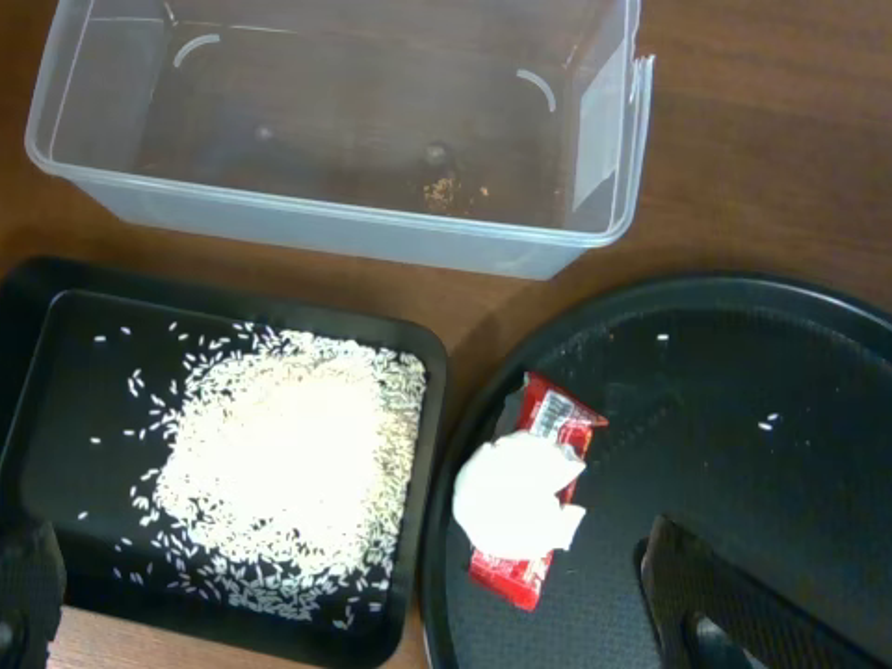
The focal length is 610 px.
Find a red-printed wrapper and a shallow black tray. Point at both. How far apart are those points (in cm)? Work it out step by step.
Red-printed wrapper: at (556, 419), depth ~ 34.8 cm
Shallow black tray: at (25, 467), depth ~ 37.2 cm
Gap in the image plane ~ 32.3 cm
Depth gap = 37.2 - 34.8 = 2.4 cm
Total distance = sqrt(gap in the image plane**2 + depth gap**2) = sqrt(32.3**2 + 2.4**2) = 32.4 cm
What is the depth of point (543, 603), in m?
0.345
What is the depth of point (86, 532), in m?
0.363
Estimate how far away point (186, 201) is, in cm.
32.5
